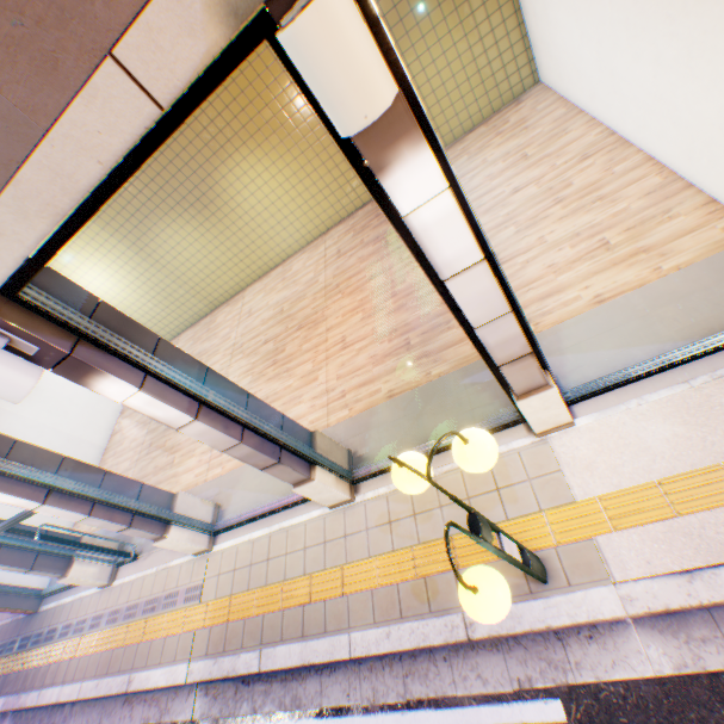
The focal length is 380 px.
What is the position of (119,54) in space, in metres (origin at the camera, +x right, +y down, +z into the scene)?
(-1.01, -1.29, 1.60)

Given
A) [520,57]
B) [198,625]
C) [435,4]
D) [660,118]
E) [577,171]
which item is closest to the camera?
[660,118]

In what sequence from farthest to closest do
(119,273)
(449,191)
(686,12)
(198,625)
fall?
(119,273)
(198,625)
(686,12)
(449,191)

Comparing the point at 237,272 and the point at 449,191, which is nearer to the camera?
the point at 449,191

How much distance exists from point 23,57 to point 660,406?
16.8 ft

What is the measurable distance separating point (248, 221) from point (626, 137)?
26.4 ft

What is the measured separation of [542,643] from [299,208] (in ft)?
31.5

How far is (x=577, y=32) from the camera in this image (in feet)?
18.6

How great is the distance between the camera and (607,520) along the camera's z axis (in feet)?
11.4

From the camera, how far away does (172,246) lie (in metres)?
10.3

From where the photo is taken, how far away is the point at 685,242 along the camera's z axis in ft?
14.8

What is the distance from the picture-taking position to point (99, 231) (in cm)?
983

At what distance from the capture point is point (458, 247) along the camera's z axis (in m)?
2.45

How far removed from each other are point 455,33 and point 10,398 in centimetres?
923

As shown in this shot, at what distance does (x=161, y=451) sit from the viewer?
9.11 metres

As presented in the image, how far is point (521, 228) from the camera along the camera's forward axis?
6180 mm

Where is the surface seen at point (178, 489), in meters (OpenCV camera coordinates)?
(-3.80, 2.64, 7.82)

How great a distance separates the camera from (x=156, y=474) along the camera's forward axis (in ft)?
28.4

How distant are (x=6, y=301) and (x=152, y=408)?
1.29 meters

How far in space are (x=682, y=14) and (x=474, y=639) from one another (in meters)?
6.28

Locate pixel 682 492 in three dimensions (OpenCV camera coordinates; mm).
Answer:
(2764, 1123, 3302)

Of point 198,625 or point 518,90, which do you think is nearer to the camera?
point 198,625

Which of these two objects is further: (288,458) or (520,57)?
(520,57)
